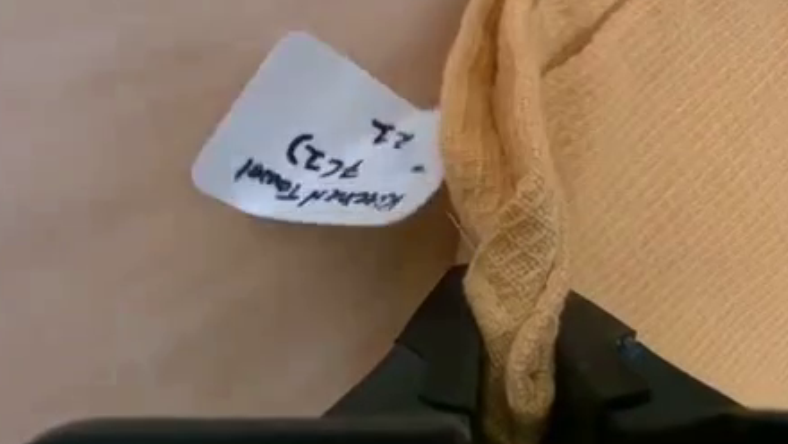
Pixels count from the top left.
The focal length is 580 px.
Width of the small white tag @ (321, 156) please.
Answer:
4.0 centimetres
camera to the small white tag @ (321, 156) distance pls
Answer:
11.2 centimetres
